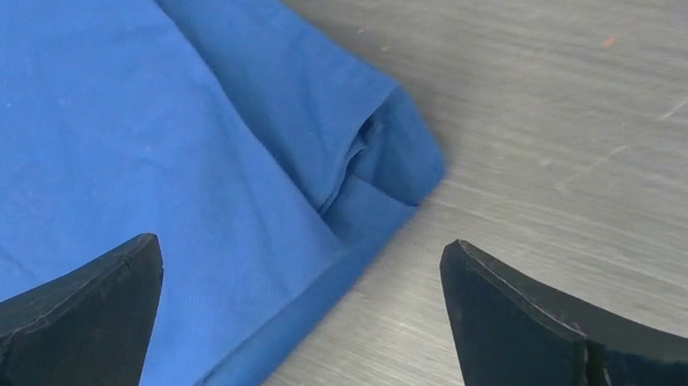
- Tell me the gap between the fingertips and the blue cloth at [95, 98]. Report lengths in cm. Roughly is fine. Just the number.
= 21
